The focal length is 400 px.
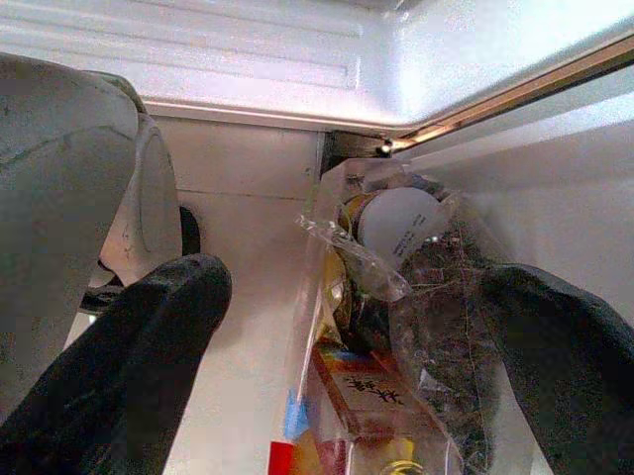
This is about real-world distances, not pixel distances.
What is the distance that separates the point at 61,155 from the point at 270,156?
0.43 metres

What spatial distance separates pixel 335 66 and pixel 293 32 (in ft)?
0.17

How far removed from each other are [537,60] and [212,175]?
1.314ft

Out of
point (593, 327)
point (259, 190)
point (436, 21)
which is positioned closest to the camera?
point (593, 327)

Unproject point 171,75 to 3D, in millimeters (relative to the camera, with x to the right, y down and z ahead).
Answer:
(-133, -147, 373)

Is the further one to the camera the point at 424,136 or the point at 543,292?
the point at 424,136

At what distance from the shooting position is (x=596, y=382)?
0.07 meters

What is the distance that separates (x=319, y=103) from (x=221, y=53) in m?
0.11

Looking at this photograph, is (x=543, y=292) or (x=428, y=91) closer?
(x=543, y=292)

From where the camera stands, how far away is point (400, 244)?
0.29 meters

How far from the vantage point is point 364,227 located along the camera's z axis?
289mm

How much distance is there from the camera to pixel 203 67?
38.0 cm

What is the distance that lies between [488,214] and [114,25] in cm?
36.4

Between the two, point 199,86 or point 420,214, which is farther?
point 199,86

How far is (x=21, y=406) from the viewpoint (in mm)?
57

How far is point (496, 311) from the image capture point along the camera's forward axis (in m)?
0.10

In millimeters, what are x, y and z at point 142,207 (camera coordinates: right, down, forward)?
(-92, -13, 212)

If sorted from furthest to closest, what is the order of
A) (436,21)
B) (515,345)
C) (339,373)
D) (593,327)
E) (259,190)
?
(259,190) > (436,21) > (339,373) > (515,345) > (593,327)

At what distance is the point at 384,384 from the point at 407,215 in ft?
0.39

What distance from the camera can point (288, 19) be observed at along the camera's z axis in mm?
397

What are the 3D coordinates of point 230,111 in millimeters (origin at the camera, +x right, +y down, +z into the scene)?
(-85, -123, 407)

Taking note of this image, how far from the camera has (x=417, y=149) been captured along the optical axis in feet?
1.39

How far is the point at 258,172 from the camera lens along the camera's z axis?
54.9 centimetres
